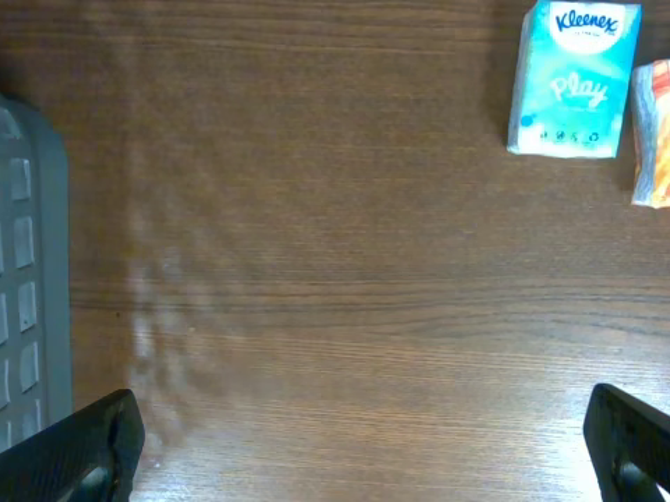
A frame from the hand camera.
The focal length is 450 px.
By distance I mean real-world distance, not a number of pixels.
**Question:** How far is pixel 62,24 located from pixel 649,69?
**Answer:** Measured point to point, pixel 62,24 and pixel 649,69 are 33.5 centimetres apart.

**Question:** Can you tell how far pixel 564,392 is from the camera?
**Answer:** The depth of pixel 564,392 is 27.9 centimetres.

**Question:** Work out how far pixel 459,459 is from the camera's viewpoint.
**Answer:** Relative to the camera, pixel 459,459 sits at a depth of 29.9 centimetres.

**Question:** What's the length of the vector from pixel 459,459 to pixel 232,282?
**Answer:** A string stretched from pixel 459,459 to pixel 232,282 would measure 19.3 centimetres.

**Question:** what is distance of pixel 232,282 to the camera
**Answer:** Pixel 232,282 appears at a camera distance of 30.0 centimetres.

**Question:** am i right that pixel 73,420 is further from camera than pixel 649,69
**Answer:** nope

